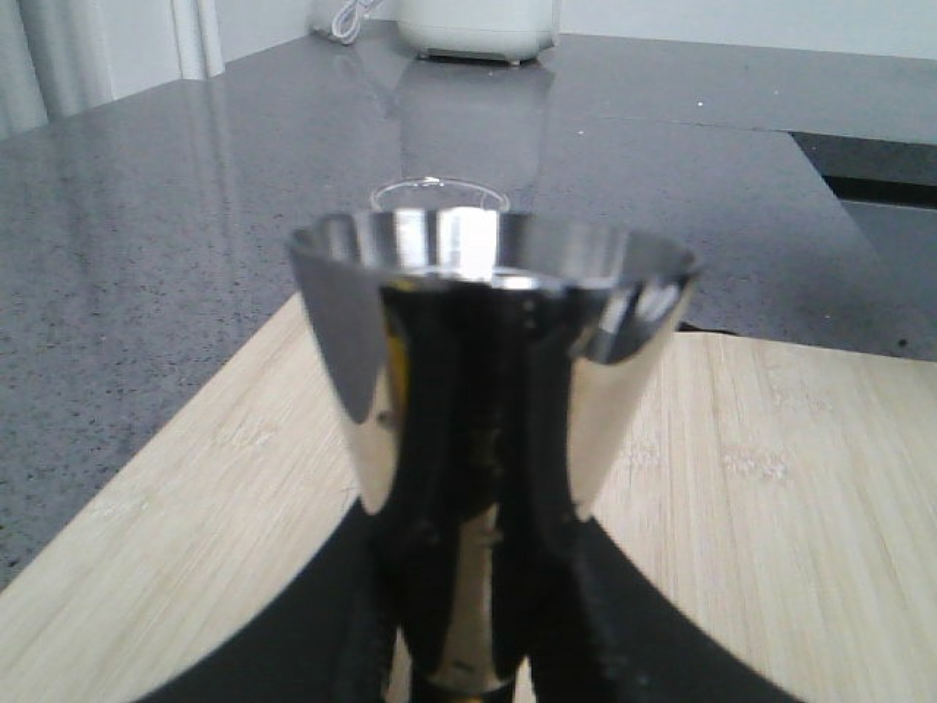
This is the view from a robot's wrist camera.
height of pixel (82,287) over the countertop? 0.0 centimetres
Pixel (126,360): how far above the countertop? 0.0 centimetres
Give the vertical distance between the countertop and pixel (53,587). 2.0 centimetres
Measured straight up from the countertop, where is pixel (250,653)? 11.4 centimetres
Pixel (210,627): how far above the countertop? 2.0 centimetres
